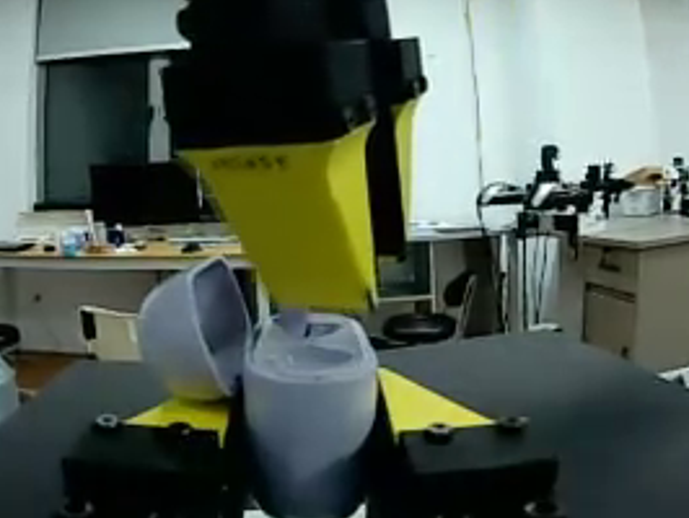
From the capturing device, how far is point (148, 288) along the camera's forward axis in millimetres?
2821

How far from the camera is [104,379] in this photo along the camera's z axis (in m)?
0.616

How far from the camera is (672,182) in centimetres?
240.3

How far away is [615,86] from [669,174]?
2.205ft

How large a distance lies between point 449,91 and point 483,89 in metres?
0.208

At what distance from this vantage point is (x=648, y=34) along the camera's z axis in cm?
278.3

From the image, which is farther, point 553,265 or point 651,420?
point 553,265

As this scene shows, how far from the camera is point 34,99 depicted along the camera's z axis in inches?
104.97

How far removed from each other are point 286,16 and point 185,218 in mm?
2662

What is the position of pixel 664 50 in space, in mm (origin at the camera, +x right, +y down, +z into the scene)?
(2039, -1206, 2811)

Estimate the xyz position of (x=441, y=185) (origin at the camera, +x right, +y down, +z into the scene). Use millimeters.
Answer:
(539, -399, 2966)

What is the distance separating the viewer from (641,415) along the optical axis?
0.438 metres

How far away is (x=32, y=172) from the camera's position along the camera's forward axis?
8.843 feet

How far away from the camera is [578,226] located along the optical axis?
203.1cm

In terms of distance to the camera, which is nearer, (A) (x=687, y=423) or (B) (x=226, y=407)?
(B) (x=226, y=407)

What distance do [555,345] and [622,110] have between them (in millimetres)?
2655

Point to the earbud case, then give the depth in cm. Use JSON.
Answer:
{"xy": [309, 415], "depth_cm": 9.5}
